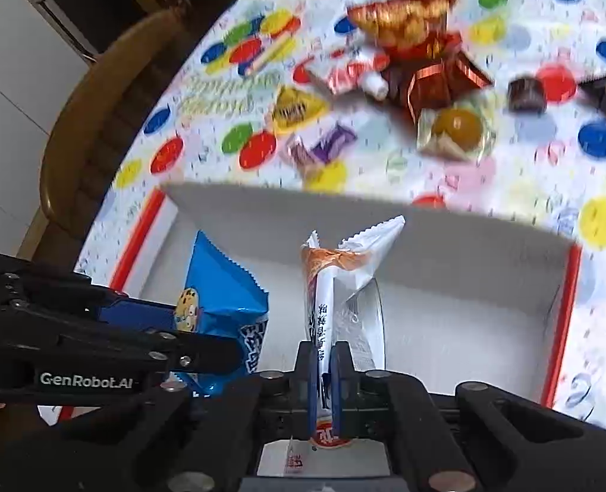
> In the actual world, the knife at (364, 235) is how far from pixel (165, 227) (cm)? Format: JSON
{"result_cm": null}
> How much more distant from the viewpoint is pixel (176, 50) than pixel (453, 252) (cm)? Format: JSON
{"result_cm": 49.7}
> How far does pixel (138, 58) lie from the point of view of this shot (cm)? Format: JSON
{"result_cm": 69.9}
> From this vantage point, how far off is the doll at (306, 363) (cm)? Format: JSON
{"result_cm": null}
